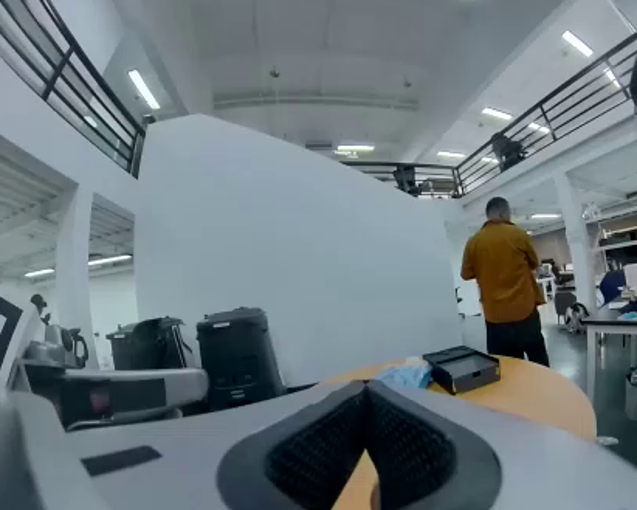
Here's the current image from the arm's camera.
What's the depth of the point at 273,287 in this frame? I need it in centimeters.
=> Roughly 236.0 centimeters.
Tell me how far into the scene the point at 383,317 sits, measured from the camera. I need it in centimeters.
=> Roughly 242.6 centimeters.
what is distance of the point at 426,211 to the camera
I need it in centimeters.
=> Roughly 275.2 centimeters.
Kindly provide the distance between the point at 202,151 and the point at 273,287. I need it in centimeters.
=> Roughly 171.7 centimeters.
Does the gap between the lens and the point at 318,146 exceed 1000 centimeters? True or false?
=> False.
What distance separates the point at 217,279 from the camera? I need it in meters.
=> Roughly 2.313 meters.
